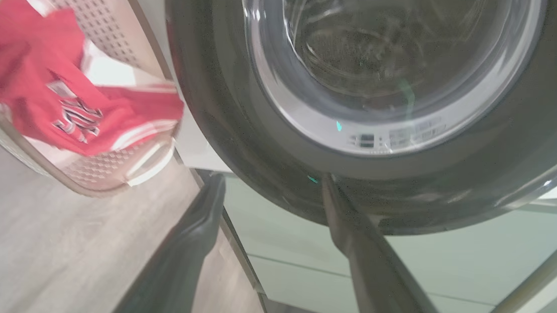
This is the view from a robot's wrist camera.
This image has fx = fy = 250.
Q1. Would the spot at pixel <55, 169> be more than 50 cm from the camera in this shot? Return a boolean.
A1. False

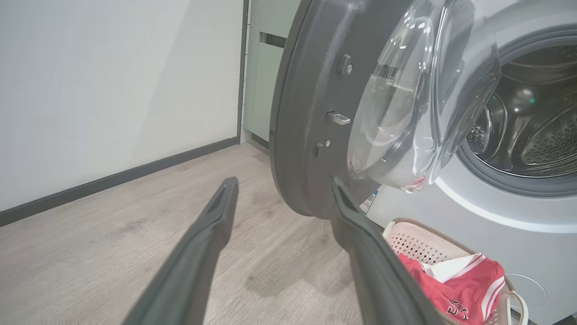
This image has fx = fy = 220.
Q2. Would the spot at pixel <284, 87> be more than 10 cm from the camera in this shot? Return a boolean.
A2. True

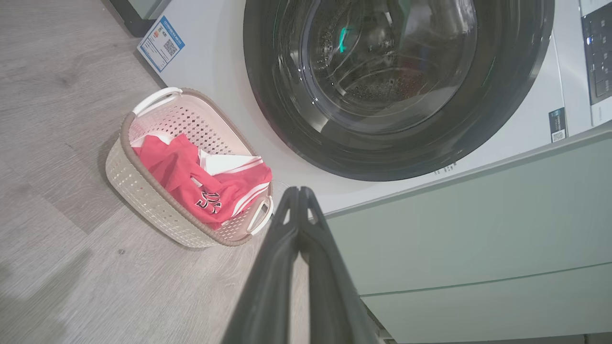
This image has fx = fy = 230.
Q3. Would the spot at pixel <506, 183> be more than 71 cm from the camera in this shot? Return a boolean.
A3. False

